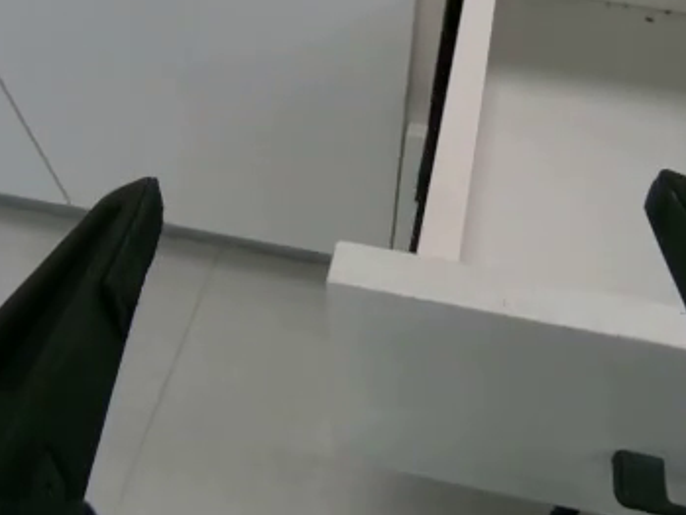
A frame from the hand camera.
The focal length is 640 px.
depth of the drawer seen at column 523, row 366 22.3 cm, roughly.
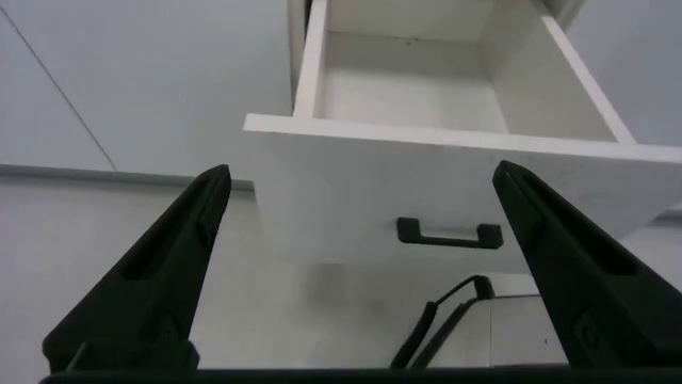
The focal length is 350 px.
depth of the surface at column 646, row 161 25.0 cm, roughly.
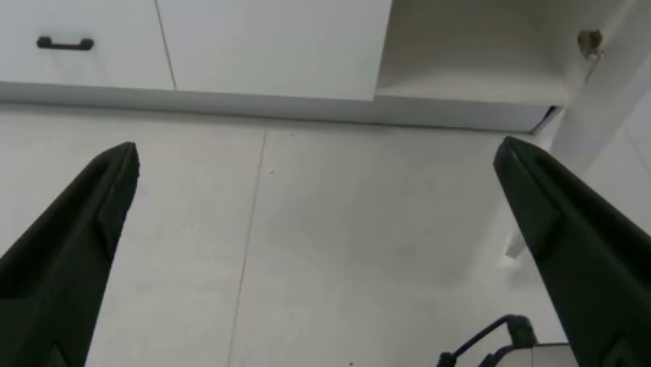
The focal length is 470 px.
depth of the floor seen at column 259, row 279 73.7 cm, roughly.
